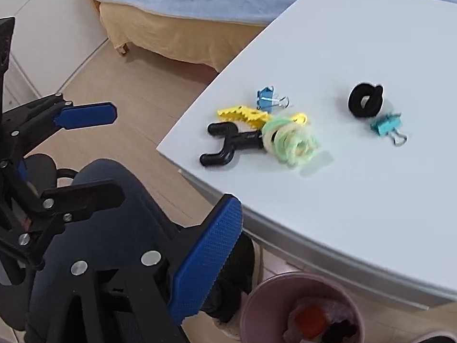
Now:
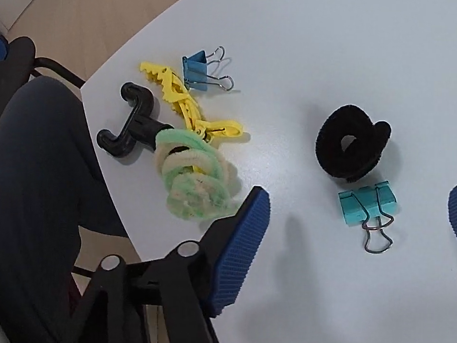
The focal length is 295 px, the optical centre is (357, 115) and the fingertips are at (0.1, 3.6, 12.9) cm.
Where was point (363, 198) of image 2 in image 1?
[383, 123]
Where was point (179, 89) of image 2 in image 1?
[256, 113]
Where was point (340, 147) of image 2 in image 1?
[361, 105]
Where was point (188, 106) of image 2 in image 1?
[268, 117]
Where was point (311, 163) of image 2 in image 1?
[348, 120]
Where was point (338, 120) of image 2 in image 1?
[356, 92]
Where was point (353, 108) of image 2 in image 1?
[362, 84]
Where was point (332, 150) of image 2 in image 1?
[358, 107]
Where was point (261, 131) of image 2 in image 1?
[315, 117]
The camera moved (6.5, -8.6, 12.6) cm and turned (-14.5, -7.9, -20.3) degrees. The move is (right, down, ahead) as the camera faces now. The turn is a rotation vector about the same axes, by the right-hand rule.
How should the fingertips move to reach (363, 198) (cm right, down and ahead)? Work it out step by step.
Match in image 1: (383, 123)
Lens distortion: small
With the camera's turn undone = (383, 123) rotated by (14.5, 7.9, 20.3) degrees = (434, 64)
Shift in y = 64 − 198 = -134 px
Pixels from centre = 64 − 115 = -51 px
Depth = (focal length × move down − pixels from centre × move ahead) / shift = (295 × (-8.6) − (-51) × 12.6) / (-134) = (-2537 − (-642.6)) / (-134) = -1894.4 / (-134) = 14.1 cm
Right of the camera = (x − centre x) × depth / focal length = (363 − 357) × 14.1 / 295 = 0.3 cm
Down from the camera = (y − centre y) × depth / focal length = (198 − 115) × 14.1 / 295 = 4.0 cm
From the fingertips = (right, down, depth) − fingertips = (0.3, 4.0, 14.1) − (0.1, 3.6, 12.9) = (0.2, 0.4, 1.2) cm
Between the fingers? maybe
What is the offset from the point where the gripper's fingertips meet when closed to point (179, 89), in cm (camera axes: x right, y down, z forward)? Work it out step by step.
Match in image 1: (256, 113)
Lens distortion: too large to triangulate
Depth by eye ≈ 16.0 cm
Right of the camera ≈ -11.1 cm
Down from the camera ≈ -1.6 cm
From the fingertips = (right, down, depth) − fingertips = (-11.1, -1.6, 16.0) − (0.1, 3.6, 12.9) = (-11.2, -5.2, 3.1) cm
Between the fingers? no
